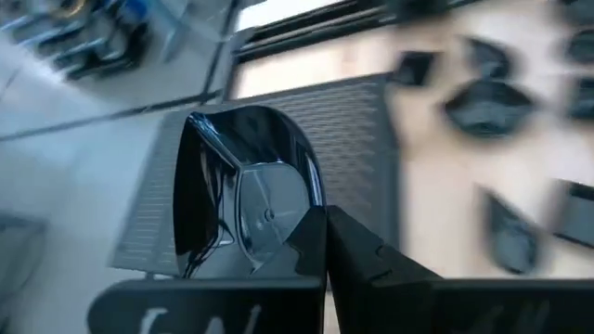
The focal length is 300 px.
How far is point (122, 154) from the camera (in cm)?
217.0
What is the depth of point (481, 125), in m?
0.36
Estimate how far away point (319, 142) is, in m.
0.30
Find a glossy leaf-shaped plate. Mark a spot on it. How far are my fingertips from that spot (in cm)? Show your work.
Where the fingertips would meet: at (327, 222), depth ≈ 11.0 cm
Glossy leaf-shaped plate: at (487, 109), depth ≈ 36.2 cm
Forward = object depth − fingertip depth = 36.2 − 11.0 = 25.2 cm
Right of the fingertips ≈ 21.9 cm
Down from the fingertips ≈ -9.2 cm
Distance = √(forward² + right² + down²) = √(25.2² + 21.9² + (-9.2)²) = 34.6 cm
